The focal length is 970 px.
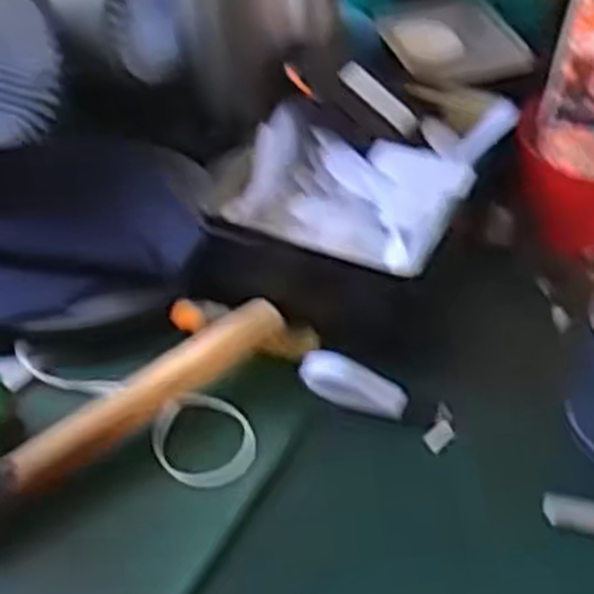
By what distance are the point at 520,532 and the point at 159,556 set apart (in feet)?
0.601

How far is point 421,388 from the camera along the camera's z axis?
22.35 inches

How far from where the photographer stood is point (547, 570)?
0.475 metres

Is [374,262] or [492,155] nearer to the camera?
[374,262]

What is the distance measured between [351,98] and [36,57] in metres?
0.240

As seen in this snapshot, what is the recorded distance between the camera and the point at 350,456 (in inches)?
20.78

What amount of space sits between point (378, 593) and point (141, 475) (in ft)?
0.459

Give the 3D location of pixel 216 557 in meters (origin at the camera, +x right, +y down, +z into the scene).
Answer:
(-0.040, 0.131, 0.483)

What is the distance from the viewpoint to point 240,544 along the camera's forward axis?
48.9 cm

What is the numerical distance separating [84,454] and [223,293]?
0.453ft

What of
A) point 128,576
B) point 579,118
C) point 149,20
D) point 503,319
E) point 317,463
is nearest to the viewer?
point 128,576

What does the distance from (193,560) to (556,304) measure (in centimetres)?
29.2

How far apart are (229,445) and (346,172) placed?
213 mm

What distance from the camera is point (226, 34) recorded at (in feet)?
2.416

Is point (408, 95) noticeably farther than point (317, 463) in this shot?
Yes

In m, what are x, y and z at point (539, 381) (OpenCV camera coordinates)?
(0.142, 0.050, 0.568)

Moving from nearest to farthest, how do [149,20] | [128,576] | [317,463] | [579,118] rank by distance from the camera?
[128,576]
[317,463]
[579,118]
[149,20]

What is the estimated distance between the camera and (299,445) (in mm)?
534

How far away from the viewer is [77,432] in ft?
1.679

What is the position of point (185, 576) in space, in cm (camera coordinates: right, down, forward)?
(-5.5, 13.8, 47.2)

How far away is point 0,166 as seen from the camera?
2.348 feet

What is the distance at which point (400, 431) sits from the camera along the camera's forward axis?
0.542 m

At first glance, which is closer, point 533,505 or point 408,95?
point 533,505
